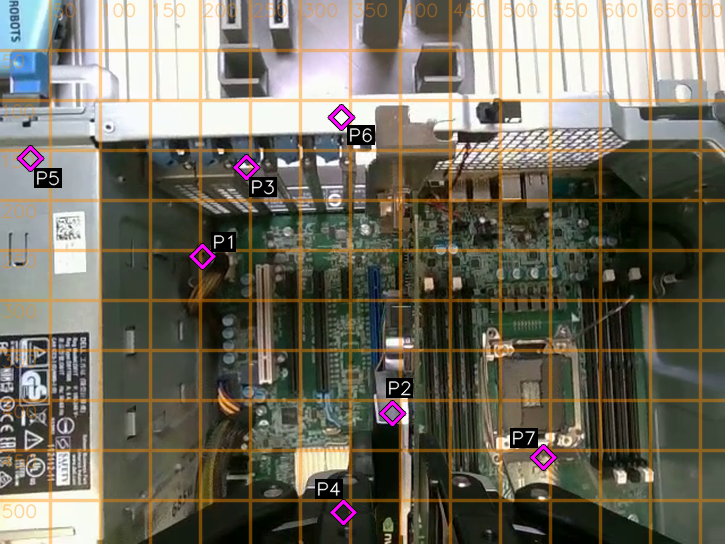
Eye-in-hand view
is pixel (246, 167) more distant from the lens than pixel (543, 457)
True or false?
false
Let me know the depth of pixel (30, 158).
about 18.7 cm
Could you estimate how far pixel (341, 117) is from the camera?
about 19.0 cm
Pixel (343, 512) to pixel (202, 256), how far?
about 26.9 cm
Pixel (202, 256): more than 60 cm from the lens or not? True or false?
false
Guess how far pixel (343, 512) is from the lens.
about 8.5 cm
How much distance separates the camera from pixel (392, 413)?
about 12.5 cm
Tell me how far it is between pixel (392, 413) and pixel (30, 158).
about 18.4 cm
